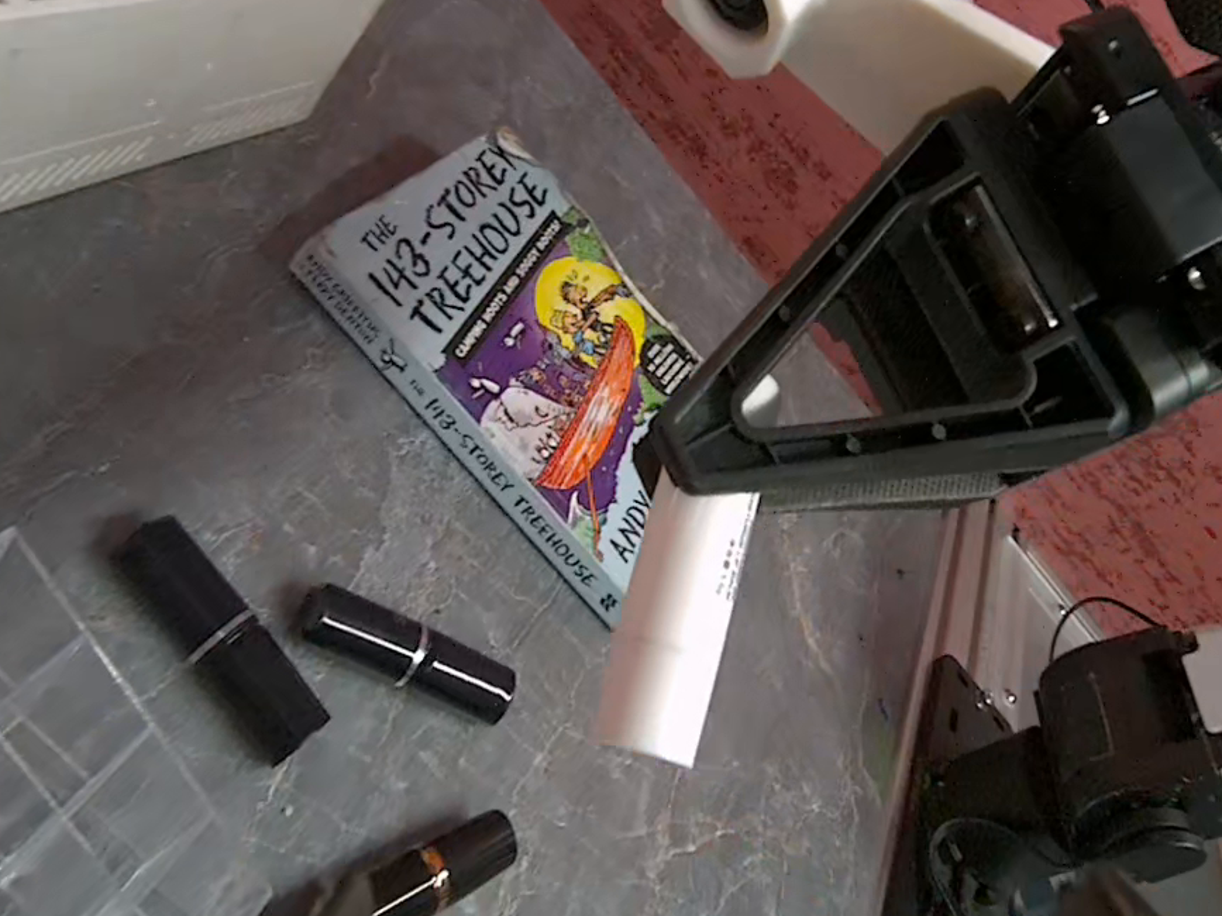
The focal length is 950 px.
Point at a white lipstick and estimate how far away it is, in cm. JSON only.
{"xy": [680, 623], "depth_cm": 16.3}
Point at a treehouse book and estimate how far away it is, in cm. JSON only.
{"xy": [526, 330], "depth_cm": 42.5}
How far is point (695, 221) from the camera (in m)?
0.646
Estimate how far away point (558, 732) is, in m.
0.364
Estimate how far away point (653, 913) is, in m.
0.353
